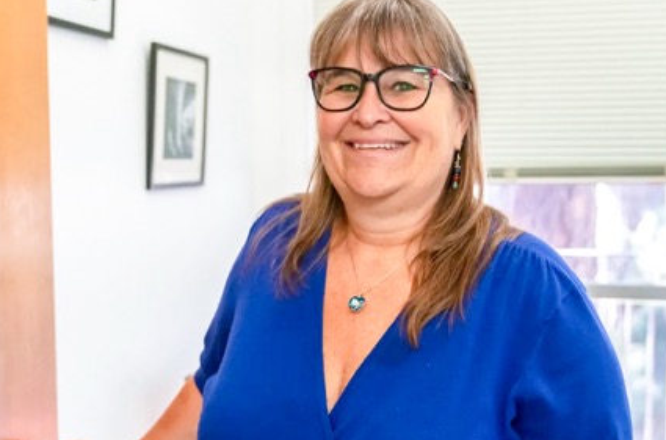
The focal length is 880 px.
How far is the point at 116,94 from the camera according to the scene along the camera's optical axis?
1711 mm

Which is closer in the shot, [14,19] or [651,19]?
[14,19]

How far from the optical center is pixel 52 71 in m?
1.45

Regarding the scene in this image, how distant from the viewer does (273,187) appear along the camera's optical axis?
9.18ft

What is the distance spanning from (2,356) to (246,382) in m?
0.34

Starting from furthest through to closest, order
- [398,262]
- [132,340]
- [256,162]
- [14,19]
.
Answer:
[256,162] > [132,340] > [398,262] > [14,19]

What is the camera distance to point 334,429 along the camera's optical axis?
46.2 inches

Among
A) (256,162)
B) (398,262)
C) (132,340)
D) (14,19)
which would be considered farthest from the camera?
(256,162)

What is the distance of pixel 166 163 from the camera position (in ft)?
6.40

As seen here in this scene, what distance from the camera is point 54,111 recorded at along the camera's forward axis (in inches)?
57.6

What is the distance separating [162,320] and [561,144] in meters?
1.43

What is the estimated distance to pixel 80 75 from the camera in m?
1.56

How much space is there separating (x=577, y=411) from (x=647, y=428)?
1932mm

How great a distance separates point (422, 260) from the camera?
1265 mm

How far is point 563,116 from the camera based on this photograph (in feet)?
9.02

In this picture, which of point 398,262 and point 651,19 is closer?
point 398,262

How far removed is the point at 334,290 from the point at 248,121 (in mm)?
1378

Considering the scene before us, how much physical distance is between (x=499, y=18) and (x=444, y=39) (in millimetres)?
1596

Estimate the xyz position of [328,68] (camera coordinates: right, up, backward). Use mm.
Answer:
(-7, 220, -1270)

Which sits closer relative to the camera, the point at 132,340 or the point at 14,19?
the point at 14,19

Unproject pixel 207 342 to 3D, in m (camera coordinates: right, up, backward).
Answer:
(-0.21, -0.20, -1.46)

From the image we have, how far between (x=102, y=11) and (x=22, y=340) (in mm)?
738

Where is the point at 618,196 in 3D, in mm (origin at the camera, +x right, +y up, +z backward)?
(909, 75, -2822)
